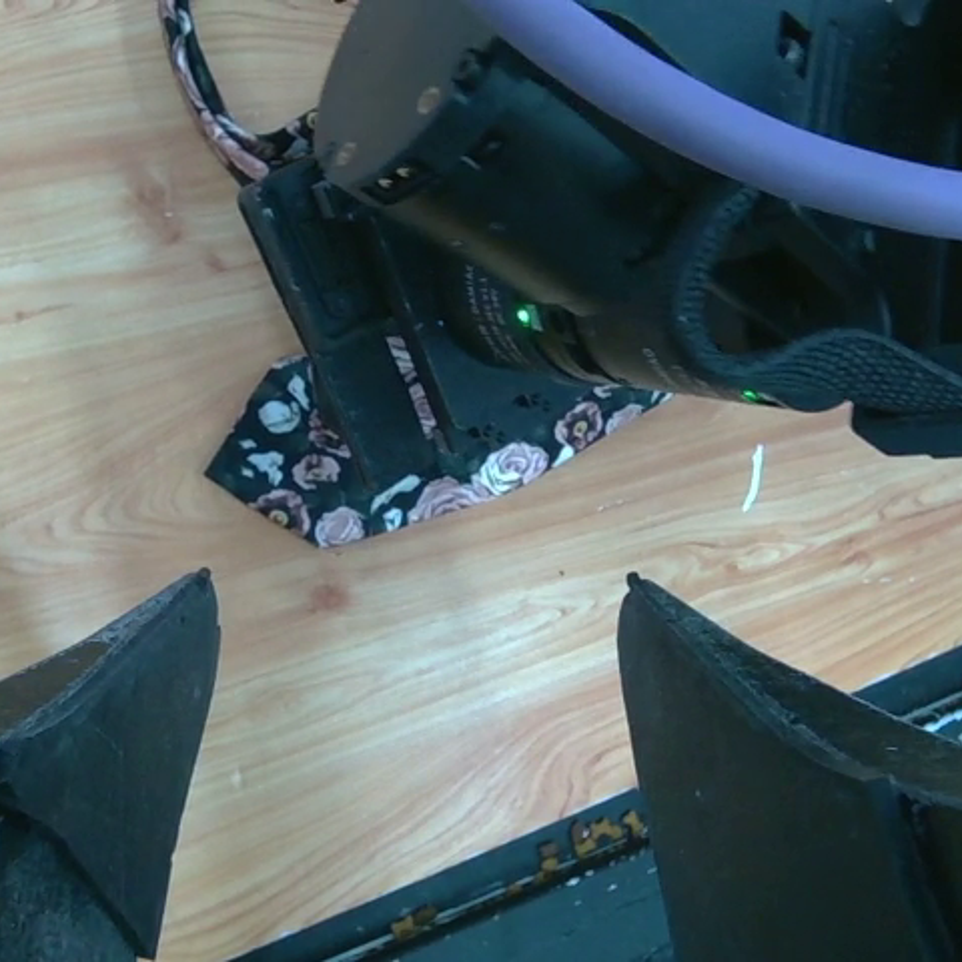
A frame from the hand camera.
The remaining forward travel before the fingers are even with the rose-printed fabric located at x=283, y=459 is 14.0 cm.
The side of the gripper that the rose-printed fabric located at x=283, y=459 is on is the left.
